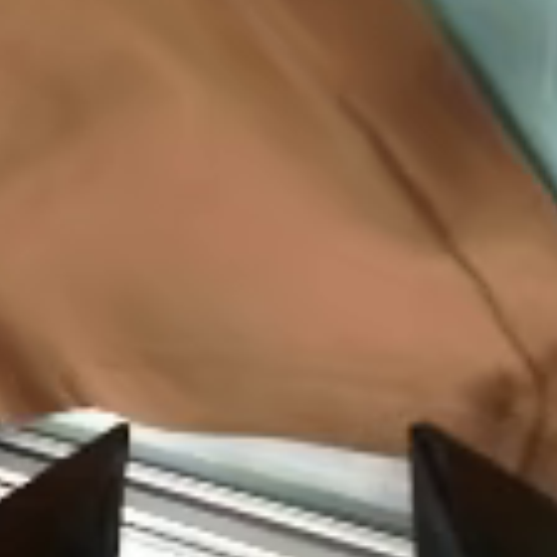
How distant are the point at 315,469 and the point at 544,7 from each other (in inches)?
7.28

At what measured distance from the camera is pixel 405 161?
7.44 inches

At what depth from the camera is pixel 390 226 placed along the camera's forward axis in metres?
0.204

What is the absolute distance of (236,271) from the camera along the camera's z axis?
243mm

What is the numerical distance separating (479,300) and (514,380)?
0.025 metres

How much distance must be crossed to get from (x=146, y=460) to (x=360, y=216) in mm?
186

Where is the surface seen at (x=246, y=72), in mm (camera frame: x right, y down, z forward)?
(-5, -34, 187)

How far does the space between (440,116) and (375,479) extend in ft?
0.476

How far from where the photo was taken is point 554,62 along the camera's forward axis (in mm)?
159

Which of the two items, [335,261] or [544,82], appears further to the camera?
[335,261]

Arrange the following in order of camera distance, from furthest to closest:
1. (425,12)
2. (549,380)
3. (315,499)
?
(315,499), (549,380), (425,12)

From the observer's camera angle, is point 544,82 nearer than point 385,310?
Yes

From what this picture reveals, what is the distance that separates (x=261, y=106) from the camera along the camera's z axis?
0.631 feet

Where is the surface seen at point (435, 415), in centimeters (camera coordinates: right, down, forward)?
(3.5, 3.0, 25.5)

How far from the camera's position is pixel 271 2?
17.3cm

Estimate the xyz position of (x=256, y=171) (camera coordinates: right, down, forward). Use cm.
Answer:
(-0.4, -2.0, 20.8)

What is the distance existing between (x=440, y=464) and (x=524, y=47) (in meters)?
0.065

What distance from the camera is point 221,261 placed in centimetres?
24.3

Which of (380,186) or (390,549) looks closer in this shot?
(380,186)

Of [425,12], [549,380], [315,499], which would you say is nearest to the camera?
[425,12]

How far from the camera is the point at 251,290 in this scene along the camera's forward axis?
247 mm

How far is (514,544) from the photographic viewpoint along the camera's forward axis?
0.481 feet

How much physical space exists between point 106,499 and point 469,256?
7.6 cm
